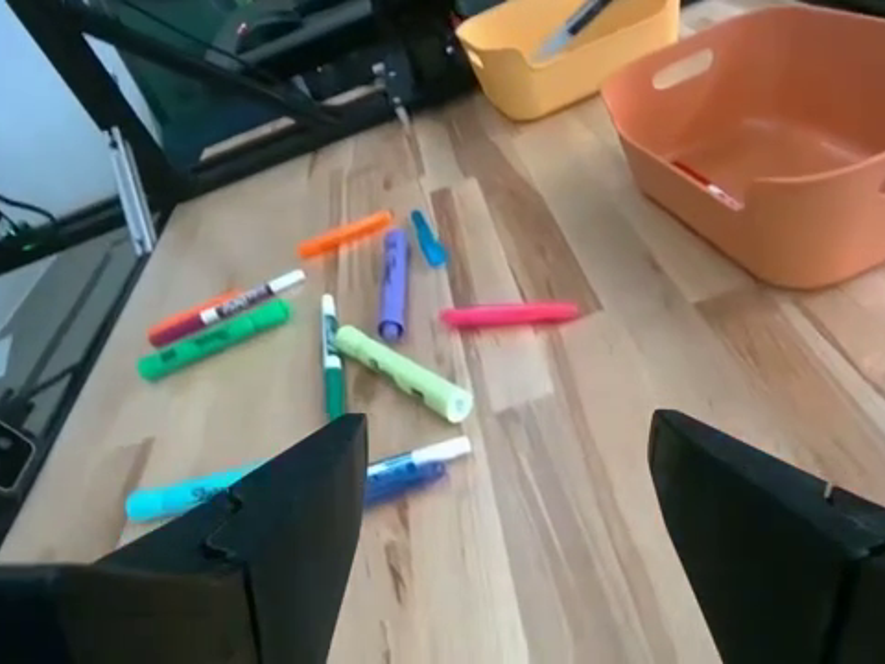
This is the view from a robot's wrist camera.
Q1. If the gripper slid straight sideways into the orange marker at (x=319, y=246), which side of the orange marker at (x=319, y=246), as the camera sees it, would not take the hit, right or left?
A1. Left

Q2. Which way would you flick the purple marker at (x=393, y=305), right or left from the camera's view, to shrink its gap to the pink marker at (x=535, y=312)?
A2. Right

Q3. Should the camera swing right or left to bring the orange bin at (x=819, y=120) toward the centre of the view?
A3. Right

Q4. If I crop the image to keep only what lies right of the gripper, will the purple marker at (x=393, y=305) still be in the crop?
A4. No

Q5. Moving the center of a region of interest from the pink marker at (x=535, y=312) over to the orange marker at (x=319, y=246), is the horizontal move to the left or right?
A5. Left

